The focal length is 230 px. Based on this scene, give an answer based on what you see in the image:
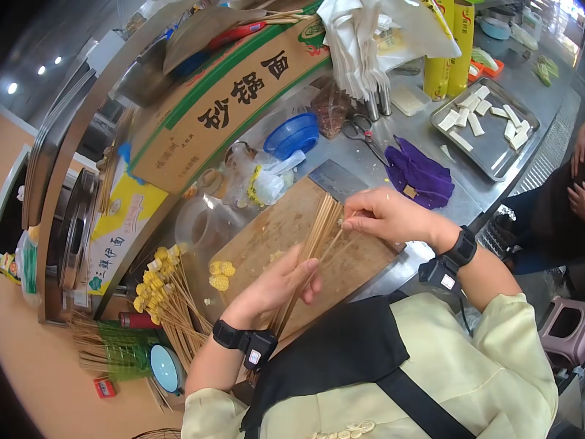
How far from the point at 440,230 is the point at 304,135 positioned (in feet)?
1.54

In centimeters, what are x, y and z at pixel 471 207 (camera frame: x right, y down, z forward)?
(45.6, -3.5, 44.2)

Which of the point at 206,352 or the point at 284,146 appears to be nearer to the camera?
the point at 206,352

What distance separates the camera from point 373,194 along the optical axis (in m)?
0.26

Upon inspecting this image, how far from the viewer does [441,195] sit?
46.3cm

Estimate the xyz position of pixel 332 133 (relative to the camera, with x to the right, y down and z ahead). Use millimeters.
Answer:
(119, -268, 656)

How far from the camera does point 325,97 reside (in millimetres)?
588

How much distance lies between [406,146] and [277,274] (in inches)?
20.06

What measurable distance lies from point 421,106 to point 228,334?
0.80 metres

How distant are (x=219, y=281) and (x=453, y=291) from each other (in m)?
0.58

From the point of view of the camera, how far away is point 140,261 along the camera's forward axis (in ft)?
3.15

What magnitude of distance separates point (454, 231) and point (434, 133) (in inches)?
18.54

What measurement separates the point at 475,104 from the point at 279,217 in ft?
2.50

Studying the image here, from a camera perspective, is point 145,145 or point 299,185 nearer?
point 145,145

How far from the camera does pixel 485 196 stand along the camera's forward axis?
0.45m

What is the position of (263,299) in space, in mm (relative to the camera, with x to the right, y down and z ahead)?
(-38, 103, 276)

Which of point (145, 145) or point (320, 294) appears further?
point (320, 294)

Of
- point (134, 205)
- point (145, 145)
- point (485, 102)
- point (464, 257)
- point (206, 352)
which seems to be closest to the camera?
point (464, 257)

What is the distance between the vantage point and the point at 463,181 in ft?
1.55

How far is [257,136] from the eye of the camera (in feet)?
2.26

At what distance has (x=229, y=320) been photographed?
274 mm

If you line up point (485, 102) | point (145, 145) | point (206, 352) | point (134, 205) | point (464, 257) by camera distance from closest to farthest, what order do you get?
point (464, 257), point (206, 352), point (145, 145), point (134, 205), point (485, 102)

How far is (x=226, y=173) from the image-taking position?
70.6cm
